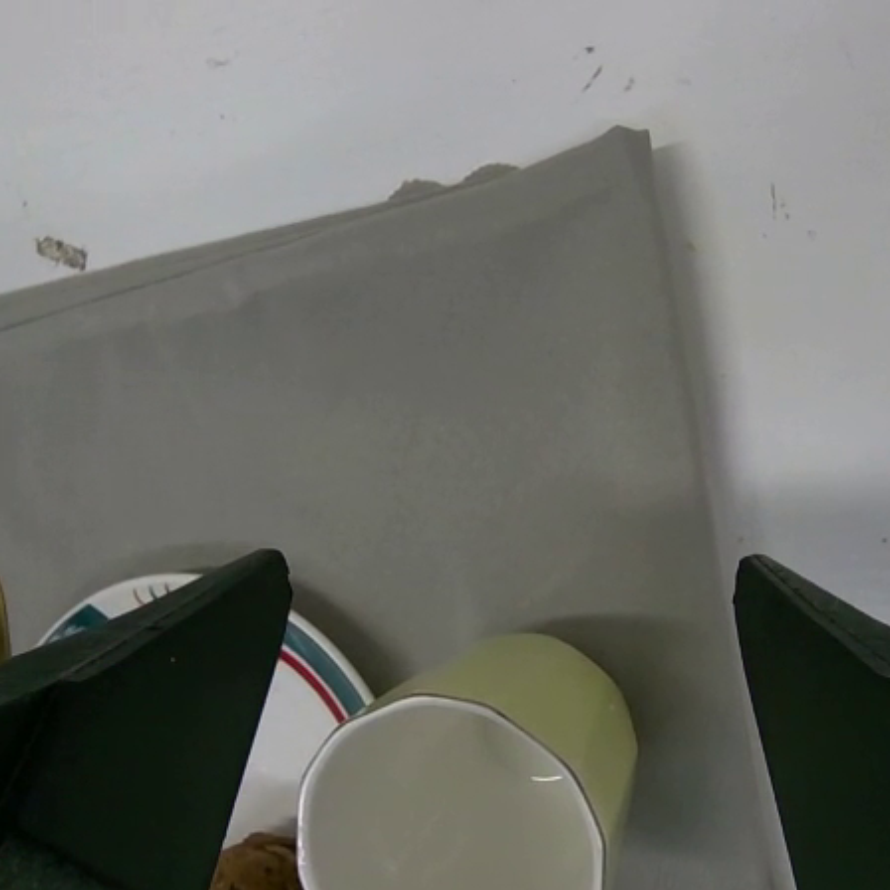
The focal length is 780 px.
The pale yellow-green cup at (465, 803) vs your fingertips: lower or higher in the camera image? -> lower
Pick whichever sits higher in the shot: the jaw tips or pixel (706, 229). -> pixel (706, 229)
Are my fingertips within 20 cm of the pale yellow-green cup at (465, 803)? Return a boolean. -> true
